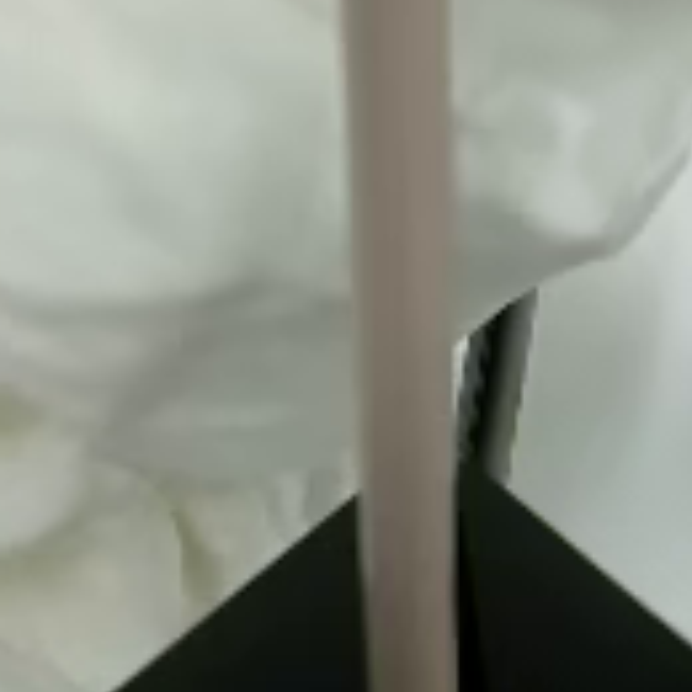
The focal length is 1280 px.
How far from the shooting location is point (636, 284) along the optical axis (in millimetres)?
301

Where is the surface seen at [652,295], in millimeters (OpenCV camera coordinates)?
(73, -12, 302)

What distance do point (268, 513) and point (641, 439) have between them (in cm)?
10.7

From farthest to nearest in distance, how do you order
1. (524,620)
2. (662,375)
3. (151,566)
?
(662,375), (151,566), (524,620)

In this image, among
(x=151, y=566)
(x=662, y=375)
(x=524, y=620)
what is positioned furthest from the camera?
(x=662, y=375)

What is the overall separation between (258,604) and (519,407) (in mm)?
212

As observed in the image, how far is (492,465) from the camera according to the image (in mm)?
285

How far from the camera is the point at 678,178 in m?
0.31

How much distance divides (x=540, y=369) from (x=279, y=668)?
22.3cm

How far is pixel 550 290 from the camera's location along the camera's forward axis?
0.29m

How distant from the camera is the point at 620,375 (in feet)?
0.98

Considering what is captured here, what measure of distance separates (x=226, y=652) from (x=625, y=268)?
0.787 ft

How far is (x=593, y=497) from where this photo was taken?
0.958 ft

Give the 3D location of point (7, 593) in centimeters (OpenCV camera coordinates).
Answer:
(-5.2, 3.8, 20.0)

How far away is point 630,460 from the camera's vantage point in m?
0.30

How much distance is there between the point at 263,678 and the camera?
7.2cm

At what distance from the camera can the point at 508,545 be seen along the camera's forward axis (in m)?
0.09

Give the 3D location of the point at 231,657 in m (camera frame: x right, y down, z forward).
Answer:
(-0.007, 0.018, 0.075)

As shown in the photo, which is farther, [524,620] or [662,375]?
[662,375]

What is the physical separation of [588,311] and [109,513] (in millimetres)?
134
